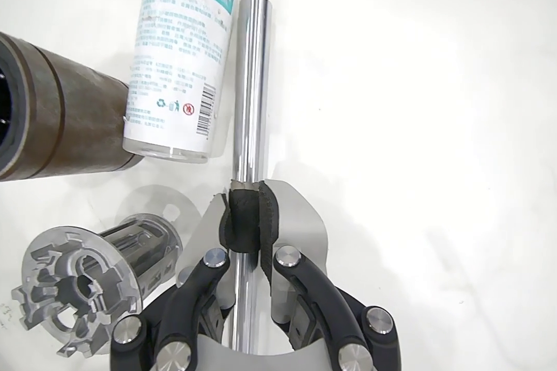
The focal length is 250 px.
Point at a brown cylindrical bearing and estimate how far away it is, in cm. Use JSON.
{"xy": [36, 114], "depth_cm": 7.9}
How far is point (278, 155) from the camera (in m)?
0.15
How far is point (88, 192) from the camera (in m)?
0.15
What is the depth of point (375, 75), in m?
0.14
